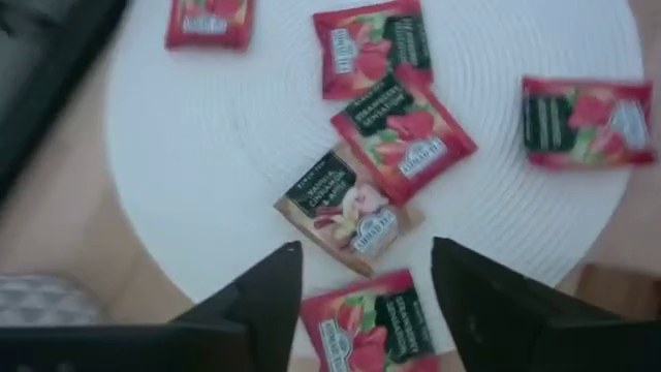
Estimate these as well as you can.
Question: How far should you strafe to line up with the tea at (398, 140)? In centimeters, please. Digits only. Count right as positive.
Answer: 3.1

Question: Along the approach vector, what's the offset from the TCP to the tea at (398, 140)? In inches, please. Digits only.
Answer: 4.6

